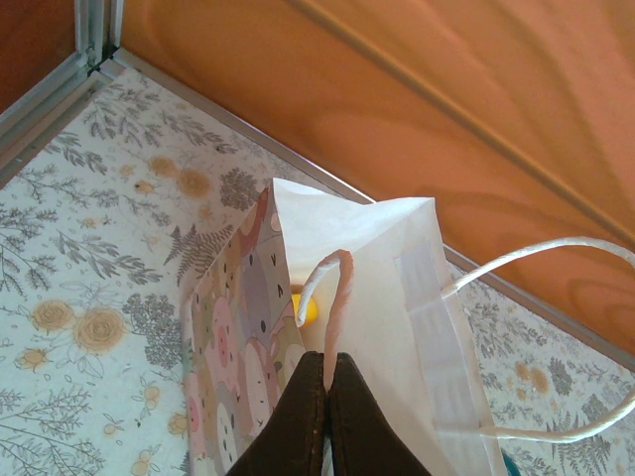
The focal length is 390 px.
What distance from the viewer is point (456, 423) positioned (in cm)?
21.3

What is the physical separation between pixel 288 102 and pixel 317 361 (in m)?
0.498

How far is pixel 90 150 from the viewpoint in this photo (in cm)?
42.6

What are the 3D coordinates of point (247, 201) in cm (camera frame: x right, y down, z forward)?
(-9.0, -4.5, 49.6)

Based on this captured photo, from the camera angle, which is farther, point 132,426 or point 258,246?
point 132,426

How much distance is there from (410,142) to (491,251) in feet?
0.876

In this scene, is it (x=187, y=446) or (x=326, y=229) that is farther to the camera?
(x=187, y=446)

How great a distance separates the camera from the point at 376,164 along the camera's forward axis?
58.0 cm

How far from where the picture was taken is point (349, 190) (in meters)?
0.608

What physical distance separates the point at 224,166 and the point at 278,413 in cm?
46.8

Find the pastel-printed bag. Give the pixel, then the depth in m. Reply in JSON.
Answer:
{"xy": [397, 297], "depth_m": 0.254}

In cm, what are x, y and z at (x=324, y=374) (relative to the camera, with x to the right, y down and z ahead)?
(0.1, 2.8, 8.0)

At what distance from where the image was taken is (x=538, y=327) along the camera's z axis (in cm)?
67.1

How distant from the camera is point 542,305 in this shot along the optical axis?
704 millimetres

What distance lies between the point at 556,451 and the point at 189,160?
666 millimetres

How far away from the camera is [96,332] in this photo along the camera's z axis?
0.357 meters

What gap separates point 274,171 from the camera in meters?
0.537
